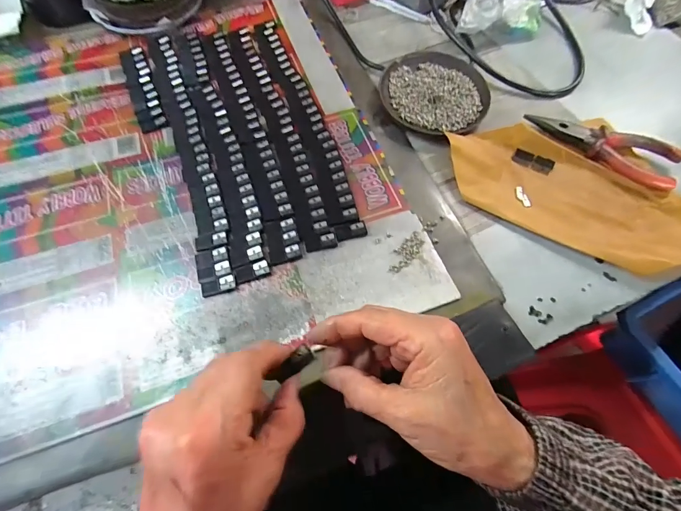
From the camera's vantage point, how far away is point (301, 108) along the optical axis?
14.72 inches

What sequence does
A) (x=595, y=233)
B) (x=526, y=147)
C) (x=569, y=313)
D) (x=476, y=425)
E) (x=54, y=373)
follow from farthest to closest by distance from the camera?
(x=526, y=147)
(x=595, y=233)
(x=569, y=313)
(x=54, y=373)
(x=476, y=425)

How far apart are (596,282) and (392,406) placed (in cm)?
22.5

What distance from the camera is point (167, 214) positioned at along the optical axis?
315 millimetres

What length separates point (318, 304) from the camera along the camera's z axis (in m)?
0.28

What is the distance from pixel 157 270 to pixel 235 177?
10.9 cm

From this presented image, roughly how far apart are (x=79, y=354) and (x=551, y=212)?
16.02 inches

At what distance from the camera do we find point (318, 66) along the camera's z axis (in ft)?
1.35

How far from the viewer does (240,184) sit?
0.33 metres

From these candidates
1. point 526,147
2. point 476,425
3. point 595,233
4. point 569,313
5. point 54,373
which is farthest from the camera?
point 526,147

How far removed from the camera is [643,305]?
0.38m

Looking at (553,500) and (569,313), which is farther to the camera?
(569,313)

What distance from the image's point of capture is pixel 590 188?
0.34 meters

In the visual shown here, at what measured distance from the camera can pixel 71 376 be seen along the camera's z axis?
0.25 metres

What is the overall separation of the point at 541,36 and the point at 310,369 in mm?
516

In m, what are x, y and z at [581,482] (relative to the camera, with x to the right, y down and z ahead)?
(0.129, 0.122, 0.187)

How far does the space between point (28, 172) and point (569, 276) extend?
507 millimetres

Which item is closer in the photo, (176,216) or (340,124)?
(176,216)

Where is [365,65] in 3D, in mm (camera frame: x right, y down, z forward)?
(30, -225, 414)

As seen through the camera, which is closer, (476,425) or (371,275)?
(476,425)

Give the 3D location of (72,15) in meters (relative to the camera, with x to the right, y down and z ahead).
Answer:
(-0.345, -0.309, 0.449)

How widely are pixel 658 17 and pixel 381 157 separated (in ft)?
1.53

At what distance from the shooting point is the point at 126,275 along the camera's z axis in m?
0.29
